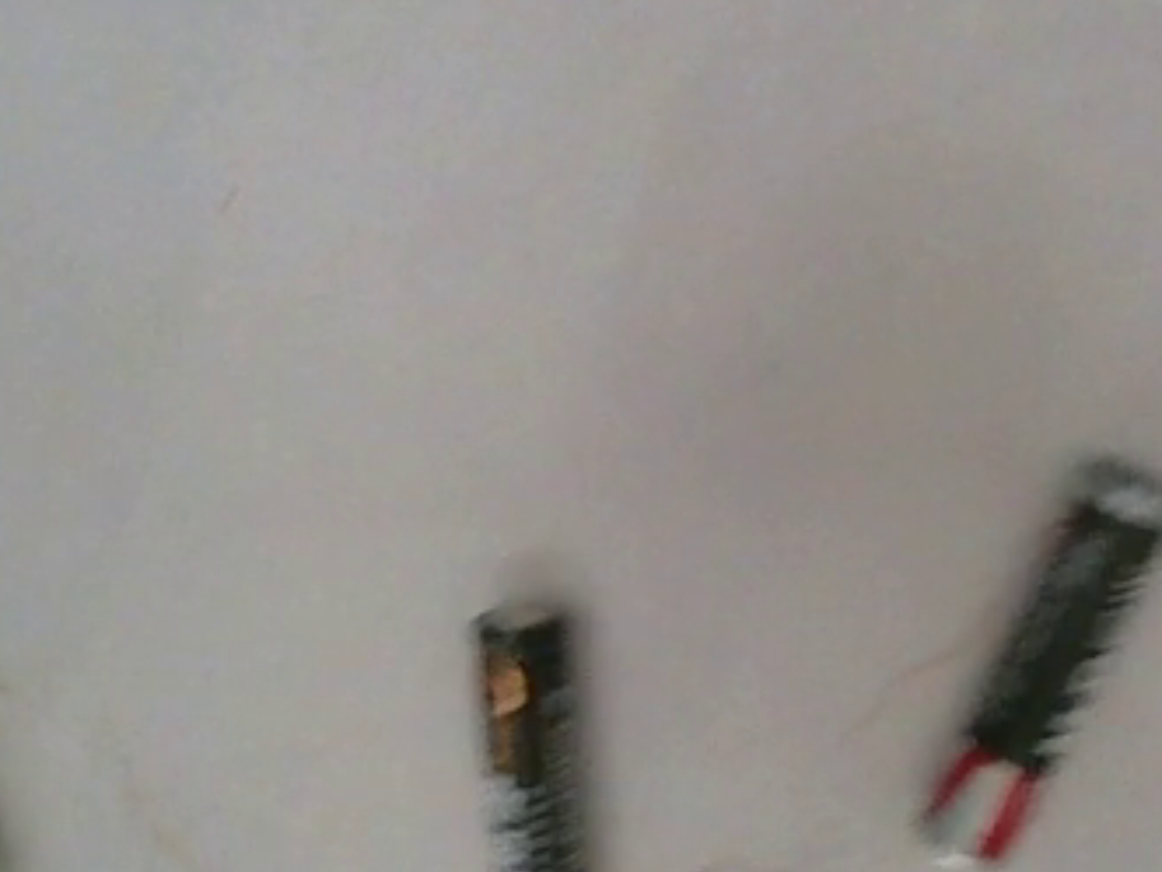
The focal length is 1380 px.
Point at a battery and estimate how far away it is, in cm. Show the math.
Pixel: (1118, 523)
Edge pixels: (958, 866), (1140, 472)
Apparent size = √((1140 − 958)² + (866 − 472)²) = 434 px
Physical size ≈ 4.4 cm
Distance from the camera = focal length × physical size / apparent size = 1380 × 4.4 / 434 = 14.0 cm
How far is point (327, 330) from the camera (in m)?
0.144
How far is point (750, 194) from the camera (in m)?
0.135
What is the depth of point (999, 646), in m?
0.141
